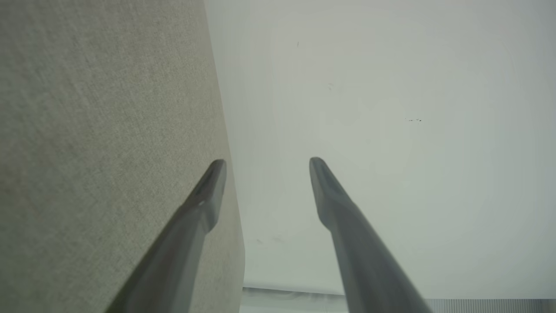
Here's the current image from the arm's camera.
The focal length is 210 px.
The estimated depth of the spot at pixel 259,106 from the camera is 62 centimeters.
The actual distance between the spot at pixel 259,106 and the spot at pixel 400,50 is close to 39 centimeters.
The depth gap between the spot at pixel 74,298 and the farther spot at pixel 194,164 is 15 centimeters.
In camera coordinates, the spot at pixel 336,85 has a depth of 57 centimeters.
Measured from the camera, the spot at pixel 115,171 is 15 centimeters away.
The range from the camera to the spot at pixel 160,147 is 20 centimeters.
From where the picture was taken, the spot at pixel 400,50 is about 52 centimeters away.
